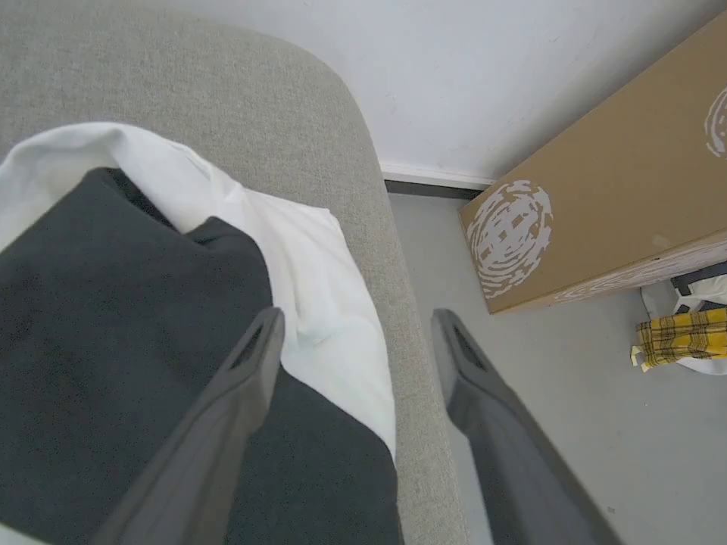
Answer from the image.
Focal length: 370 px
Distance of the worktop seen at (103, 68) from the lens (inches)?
From the lens, the worktop seen at (103, 68) is about 8.3 in away.
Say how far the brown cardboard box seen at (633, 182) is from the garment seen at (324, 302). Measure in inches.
The brown cardboard box seen at (633, 182) and the garment seen at (324, 302) are 20.4 in apart.
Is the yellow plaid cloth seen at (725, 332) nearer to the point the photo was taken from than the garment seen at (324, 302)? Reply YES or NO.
NO
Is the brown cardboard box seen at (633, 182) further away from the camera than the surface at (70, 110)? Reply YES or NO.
YES
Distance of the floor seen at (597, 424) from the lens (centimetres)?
The floor seen at (597, 424) appears at a camera distance of 78.2 cm.
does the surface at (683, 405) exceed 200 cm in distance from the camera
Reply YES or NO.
NO
